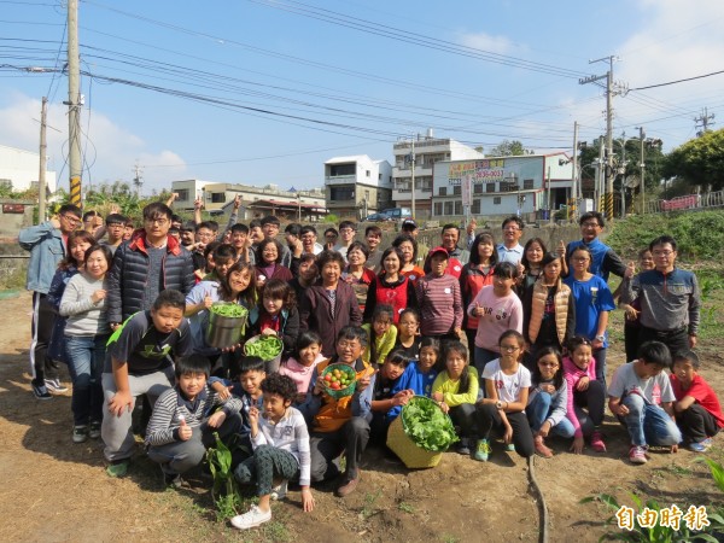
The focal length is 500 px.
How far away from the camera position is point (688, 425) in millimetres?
4117

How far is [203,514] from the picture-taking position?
318cm

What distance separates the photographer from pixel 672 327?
452cm

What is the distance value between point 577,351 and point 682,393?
938 millimetres

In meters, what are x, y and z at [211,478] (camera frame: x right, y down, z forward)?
(-1.08, 1.49, 3.59)

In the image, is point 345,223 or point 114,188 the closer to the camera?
point 345,223

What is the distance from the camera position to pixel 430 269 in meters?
4.81

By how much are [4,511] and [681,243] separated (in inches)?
725

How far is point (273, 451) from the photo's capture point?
10.5ft

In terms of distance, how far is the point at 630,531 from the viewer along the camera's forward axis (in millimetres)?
3012

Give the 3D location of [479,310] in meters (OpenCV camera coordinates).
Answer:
(1.02, 0.34, 4.34)

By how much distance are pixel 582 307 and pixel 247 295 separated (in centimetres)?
294

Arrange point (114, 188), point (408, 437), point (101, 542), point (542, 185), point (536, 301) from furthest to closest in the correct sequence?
point (542, 185), point (114, 188), point (536, 301), point (408, 437), point (101, 542)

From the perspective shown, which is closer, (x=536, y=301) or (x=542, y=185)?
(x=536, y=301)

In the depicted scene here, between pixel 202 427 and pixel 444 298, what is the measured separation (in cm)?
231

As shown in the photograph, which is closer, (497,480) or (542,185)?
(497,480)

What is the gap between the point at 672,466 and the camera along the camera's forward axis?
381 centimetres

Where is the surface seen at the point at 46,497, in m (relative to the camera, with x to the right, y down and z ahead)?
(-2.07, 1.48, 3.28)

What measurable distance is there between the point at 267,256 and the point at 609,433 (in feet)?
11.5

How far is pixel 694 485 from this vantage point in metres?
3.58

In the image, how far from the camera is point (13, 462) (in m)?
3.72

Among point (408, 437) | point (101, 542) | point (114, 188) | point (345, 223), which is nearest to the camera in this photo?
point (101, 542)

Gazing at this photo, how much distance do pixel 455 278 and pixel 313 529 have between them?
247 centimetres
